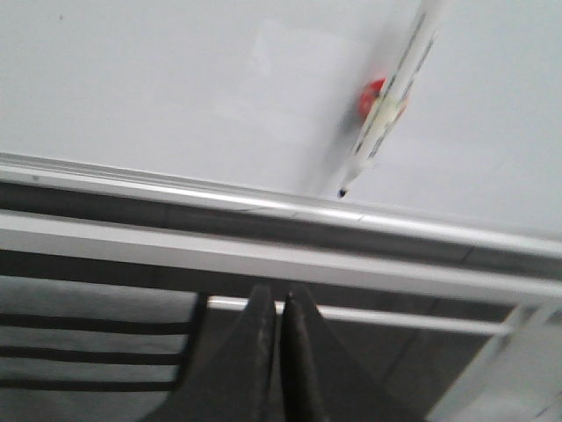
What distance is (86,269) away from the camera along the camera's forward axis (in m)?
0.312

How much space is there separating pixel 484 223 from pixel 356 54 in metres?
0.176

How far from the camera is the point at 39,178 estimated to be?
265 millimetres

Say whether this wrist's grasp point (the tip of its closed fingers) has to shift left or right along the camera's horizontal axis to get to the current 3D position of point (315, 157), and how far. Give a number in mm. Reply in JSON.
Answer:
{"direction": "right", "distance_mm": 23}

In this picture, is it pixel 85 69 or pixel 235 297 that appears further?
pixel 235 297

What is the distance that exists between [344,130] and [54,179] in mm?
182

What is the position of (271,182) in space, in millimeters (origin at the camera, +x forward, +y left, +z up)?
(293, 7, 7)

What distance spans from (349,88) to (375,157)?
54 mm

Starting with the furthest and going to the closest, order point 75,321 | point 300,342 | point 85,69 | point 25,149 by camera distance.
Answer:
point 75,321 > point 25,149 > point 85,69 > point 300,342

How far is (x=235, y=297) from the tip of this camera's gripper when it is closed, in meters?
0.247

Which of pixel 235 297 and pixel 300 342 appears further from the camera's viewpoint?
pixel 235 297

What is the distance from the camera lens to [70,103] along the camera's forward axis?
0.810 feet

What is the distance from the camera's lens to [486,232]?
33.9 centimetres

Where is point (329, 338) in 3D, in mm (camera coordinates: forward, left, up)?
(85, -9, -28)

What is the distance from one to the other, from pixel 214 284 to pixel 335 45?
201 mm

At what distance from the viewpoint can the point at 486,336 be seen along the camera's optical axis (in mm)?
430

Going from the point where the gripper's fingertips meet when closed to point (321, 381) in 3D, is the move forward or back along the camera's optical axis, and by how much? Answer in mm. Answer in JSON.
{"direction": "back", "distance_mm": 46}

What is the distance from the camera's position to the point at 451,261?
36.4cm

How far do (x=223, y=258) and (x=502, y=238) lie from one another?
0.218 m

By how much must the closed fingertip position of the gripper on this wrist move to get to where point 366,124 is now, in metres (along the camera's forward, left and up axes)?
(0.137, -0.050, 0.073)

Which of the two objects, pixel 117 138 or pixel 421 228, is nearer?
pixel 117 138

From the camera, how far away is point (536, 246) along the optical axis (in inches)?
13.90

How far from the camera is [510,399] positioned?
1.654 feet

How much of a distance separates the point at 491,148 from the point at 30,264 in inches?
12.90

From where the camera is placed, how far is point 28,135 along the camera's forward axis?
0.254m

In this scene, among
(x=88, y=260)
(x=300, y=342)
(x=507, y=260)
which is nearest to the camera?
(x=300, y=342)

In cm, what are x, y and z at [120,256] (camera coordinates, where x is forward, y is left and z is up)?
(30.4, 11.2, -4.4)
